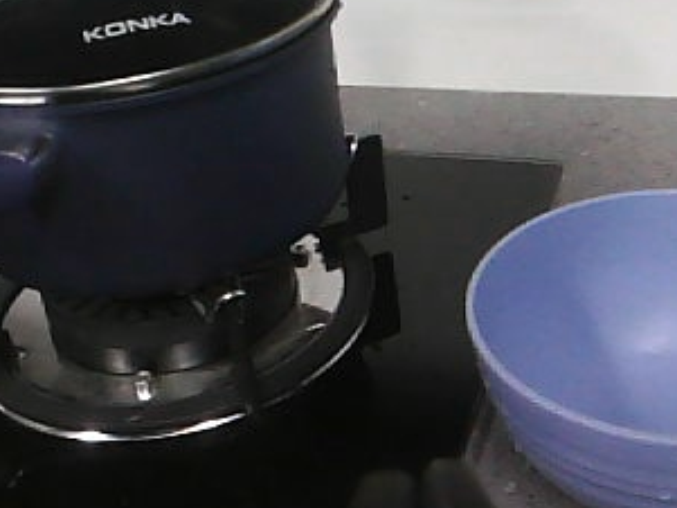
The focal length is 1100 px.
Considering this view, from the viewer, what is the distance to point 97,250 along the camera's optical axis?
0.40 meters

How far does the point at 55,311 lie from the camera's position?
46.6cm

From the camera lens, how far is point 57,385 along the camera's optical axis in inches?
18.43

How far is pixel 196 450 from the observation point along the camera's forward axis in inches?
17.11

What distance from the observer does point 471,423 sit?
429 mm

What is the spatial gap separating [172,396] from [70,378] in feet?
0.15

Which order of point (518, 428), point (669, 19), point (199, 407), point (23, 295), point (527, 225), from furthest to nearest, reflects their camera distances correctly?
point (669, 19) > point (23, 295) > point (199, 407) > point (527, 225) > point (518, 428)

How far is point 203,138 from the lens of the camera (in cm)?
38.9

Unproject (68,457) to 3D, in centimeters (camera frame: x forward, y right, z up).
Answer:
(44.1, -10.5, -7.9)

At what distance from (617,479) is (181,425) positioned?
187 mm

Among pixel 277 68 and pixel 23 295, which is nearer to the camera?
pixel 277 68

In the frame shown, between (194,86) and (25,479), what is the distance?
16.9 cm

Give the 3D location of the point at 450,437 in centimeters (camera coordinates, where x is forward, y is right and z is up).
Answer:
(42.4, 4.4, -7.1)

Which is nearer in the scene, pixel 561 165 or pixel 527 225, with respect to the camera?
pixel 527 225

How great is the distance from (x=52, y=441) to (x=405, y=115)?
0.32m

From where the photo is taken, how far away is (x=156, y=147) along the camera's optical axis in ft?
1.26

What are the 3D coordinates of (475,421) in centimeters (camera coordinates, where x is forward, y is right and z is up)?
(43.1, 5.4, -6.6)

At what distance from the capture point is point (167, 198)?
1.300 feet

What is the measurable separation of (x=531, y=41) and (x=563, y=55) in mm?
21

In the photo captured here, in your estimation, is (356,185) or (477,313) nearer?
(477,313)

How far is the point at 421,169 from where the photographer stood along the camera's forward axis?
1.995 ft

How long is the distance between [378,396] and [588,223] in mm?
110

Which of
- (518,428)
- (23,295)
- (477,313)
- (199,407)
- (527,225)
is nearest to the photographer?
(518,428)
